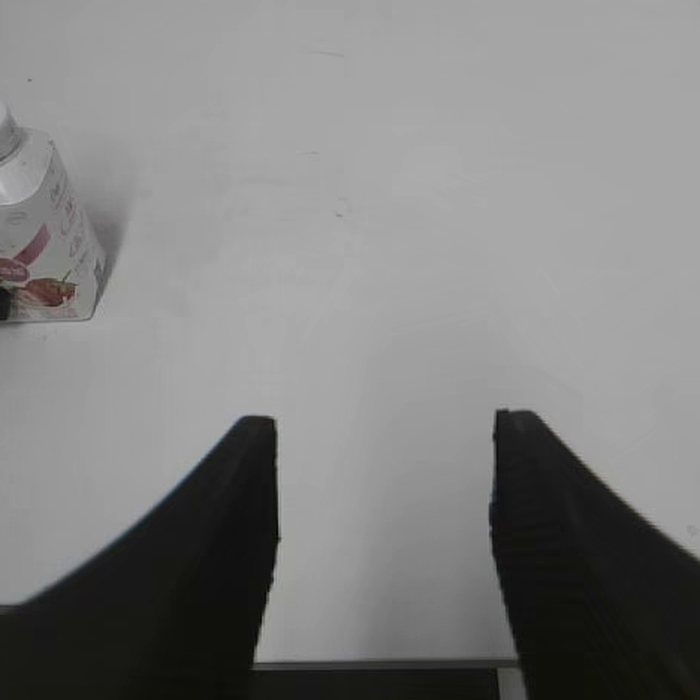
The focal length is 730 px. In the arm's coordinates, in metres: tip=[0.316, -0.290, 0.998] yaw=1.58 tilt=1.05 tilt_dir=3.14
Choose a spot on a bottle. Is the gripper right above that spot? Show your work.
Bottle: pixel (6, 222)
Spot straight below the gripper: (374, 698)
Error right in the image ≈ -0.174 m
Error up in the image ≈ 0.196 m
Image right, in the arm's axes = (cos(yaw), sin(yaw)) = (cos(1.58), sin(1.58)) = (-0.009, 1.000)
Image up, in the arm's axes = (-sin(yaw), cos(yaw)) = (-1.000, -0.009)
Move = error right × image right + error up × image up = -0.174 × (-0.009, 1.000) + 0.196 × (-1.000, -0.009) = (-0.194, -0.176) m
Target = tip + move = (0.316, -0.290) + (-0.194, -0.176) = (0.122, -0.466) m
Length of the move = √((-0.194)² + (-0.176)²) = 0.262 m
Lined up (within 0.02 m)? 0.262 ≥ 0.02, so no
